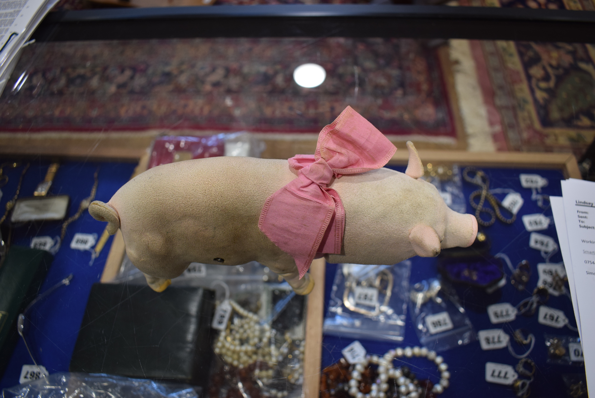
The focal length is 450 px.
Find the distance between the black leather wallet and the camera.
It's roughly 39.4 cm from the lens.
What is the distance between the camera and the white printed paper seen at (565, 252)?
Estimated at 39.1 cm.
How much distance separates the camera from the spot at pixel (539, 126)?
56.7 cm from the camera.
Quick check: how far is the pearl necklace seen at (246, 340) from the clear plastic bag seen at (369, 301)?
About 13.4 cm.
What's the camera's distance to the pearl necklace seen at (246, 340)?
Around 43.4 cm.
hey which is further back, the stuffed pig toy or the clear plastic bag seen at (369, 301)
Looks like the clear plastic bag.
